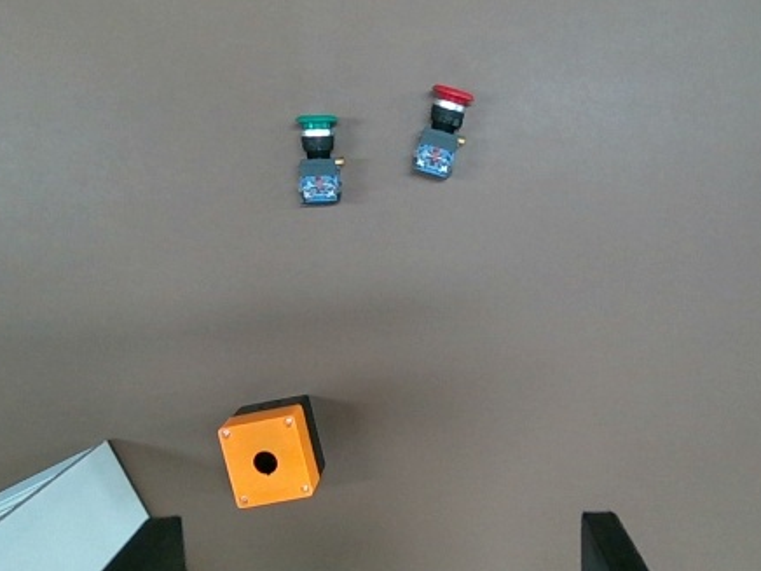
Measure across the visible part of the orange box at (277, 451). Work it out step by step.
Real span ~ 8.4 cm
Opposite edges: (225, 462), (318, 443)
Apparent span = sqrt((318 - 225)**2 + (462 - 443)**2) = 95 px
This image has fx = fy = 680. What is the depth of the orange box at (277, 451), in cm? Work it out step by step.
Depth = focal length * real span / apparent span = 680 * 8.4 / 95 = 60.1 cm
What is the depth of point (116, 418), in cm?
67.0
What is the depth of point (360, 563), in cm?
68.2
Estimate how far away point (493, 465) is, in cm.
66.2
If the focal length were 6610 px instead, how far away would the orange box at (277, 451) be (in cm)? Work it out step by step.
Depth = focal length * real span / apparent span = 6610 * 8.4 / 95 = 584.5 cm
